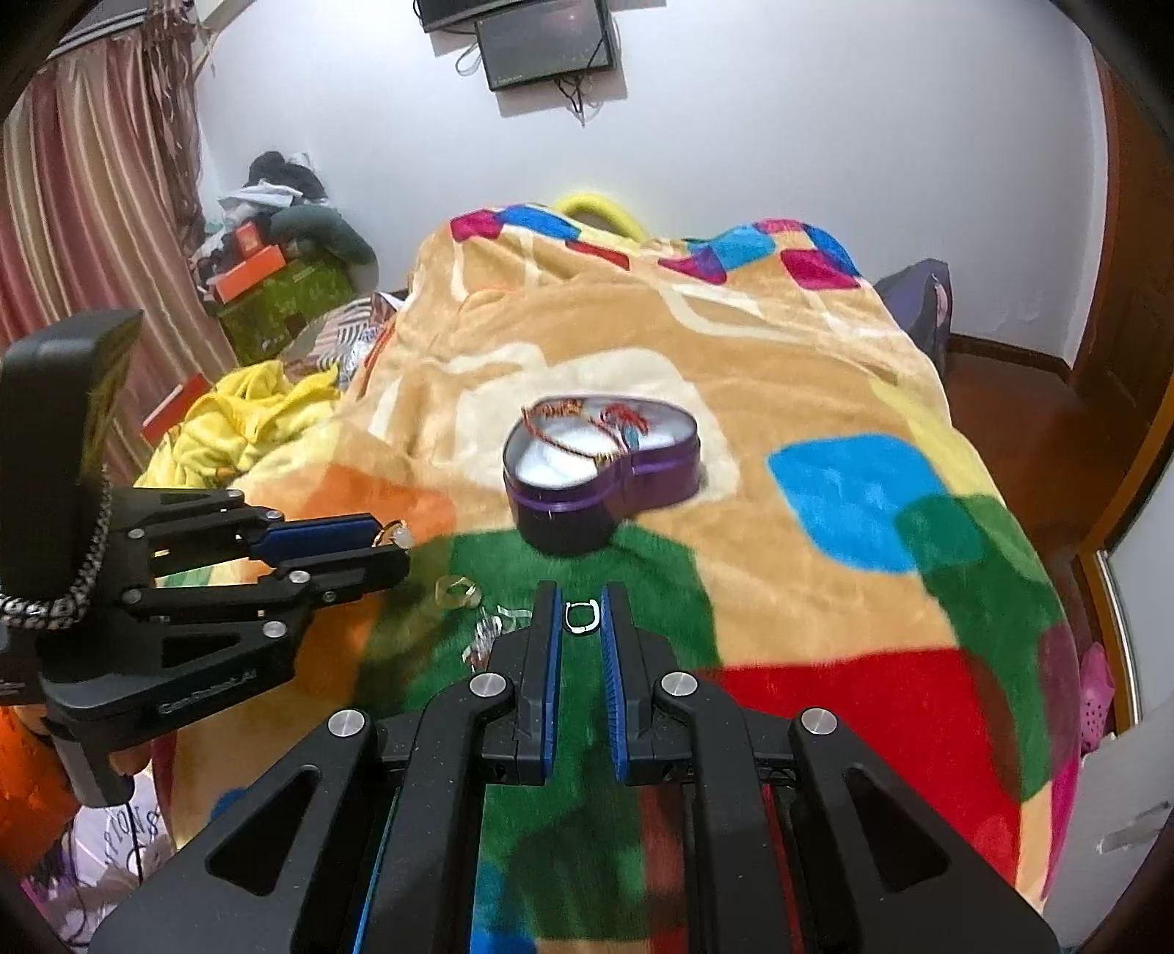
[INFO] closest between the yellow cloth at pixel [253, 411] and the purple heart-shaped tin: The purple heart-shaped tin.
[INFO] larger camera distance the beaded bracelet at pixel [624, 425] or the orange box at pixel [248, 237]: The orange box.
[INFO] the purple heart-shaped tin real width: 0.10m.
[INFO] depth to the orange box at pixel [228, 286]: 1.16m.
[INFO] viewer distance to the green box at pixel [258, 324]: 1.37m.
